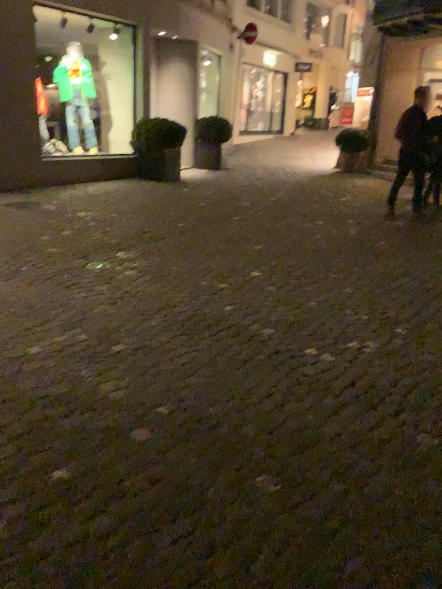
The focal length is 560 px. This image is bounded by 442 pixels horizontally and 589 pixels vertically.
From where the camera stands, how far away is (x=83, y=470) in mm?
2106

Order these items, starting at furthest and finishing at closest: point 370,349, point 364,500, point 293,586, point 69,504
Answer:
point 370,349 → point 364,500 → point 69,504 → point 293,586

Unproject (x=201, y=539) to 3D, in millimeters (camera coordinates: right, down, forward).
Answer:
(-63, 796, 1807)

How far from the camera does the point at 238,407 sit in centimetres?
264

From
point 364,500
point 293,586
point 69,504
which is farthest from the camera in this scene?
point 364,500

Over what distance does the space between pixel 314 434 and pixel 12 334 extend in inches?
77.1

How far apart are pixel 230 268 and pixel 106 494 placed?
3.00 m

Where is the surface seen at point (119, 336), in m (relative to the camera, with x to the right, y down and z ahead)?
(-0.62, 0.26, 3.41)

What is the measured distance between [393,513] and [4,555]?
131 cm

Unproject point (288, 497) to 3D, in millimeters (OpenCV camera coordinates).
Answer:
(247, 744, 2034)

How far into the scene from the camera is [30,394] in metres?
2.66

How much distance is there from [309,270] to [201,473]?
120 inches

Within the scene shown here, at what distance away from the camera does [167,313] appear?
3825 mm

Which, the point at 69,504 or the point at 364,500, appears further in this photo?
the point at 364,500

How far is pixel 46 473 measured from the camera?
2.09 meters

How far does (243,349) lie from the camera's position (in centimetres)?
332

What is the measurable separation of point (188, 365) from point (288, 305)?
1314 millimetres

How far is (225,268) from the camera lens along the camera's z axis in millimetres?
4788

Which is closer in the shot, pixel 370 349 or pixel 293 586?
pixel 293 586

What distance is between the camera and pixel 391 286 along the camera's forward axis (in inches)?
188

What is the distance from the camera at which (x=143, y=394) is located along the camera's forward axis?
2.71 m

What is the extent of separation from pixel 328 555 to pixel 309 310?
96.5 inches
